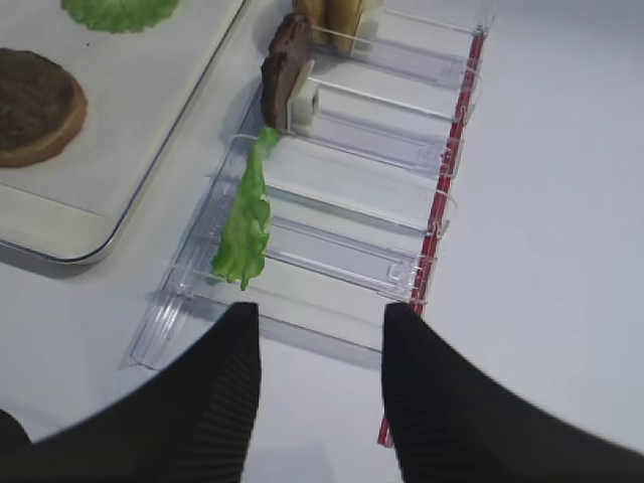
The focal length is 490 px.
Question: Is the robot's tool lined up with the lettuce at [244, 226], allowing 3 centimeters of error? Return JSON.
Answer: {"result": false}

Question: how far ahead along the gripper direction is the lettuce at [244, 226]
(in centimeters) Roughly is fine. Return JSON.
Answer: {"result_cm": 18}

